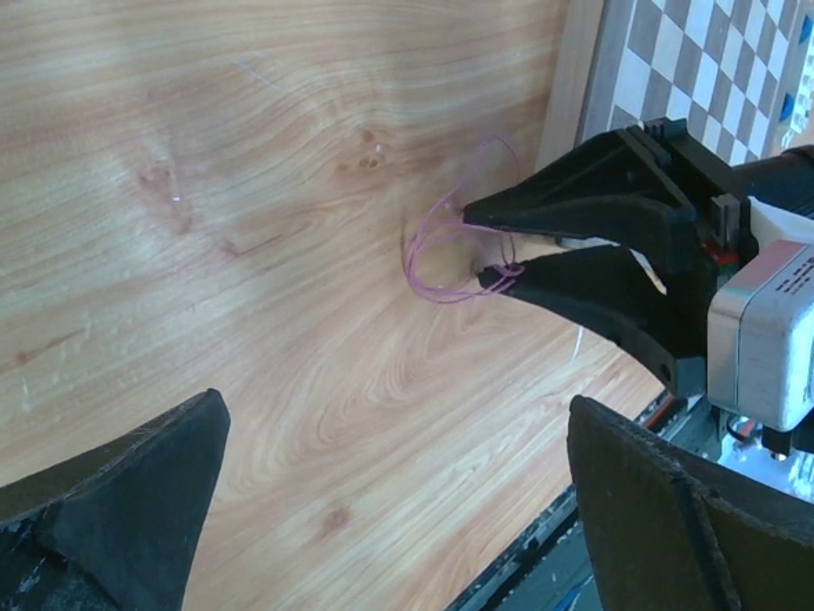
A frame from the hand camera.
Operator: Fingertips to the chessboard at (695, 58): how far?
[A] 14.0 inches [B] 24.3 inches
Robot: A
